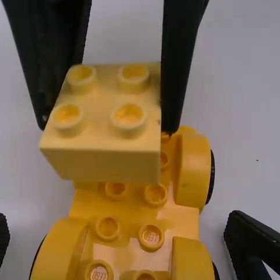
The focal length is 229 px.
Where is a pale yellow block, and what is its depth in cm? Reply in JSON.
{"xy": [99, 166], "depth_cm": 6.5}
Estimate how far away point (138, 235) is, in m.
0.07
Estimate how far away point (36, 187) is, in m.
0.12
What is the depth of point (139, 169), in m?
0.06
